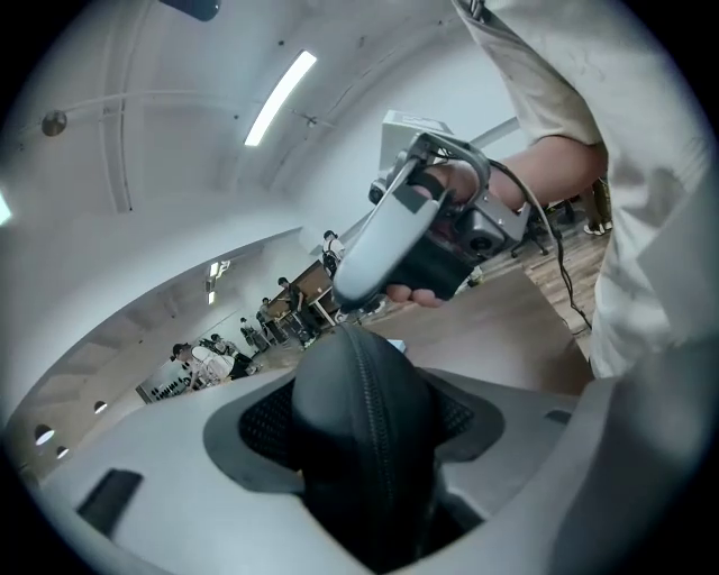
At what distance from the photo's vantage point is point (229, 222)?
86.12 inches

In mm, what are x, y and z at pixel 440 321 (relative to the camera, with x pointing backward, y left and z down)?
(-444, -235, 100)

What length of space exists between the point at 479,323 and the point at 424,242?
1.100 ft

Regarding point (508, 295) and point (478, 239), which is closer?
point (478, 239)

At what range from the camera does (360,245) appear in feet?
0.299

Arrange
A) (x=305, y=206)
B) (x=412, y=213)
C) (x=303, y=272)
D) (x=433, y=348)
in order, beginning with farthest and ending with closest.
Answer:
(x=303, y=272) > (x=305, y=206) > (x=433, y=348) > (x=412, y=213)

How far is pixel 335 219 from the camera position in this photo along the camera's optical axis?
3108 millimetres

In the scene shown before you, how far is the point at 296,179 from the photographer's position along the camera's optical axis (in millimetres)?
2979

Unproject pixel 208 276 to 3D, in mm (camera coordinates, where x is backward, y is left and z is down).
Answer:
(-3571, 3878, -252)

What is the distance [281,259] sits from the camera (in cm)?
447.7

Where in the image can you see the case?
(365, 450)

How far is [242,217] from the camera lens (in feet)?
7.802

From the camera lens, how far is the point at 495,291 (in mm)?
384

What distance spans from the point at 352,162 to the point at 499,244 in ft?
10.203

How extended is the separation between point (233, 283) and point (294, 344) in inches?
142.44

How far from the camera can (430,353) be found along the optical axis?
0.368 metres

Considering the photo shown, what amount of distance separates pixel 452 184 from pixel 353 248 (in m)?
0.089

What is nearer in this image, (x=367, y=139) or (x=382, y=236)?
(x=382, y=236)
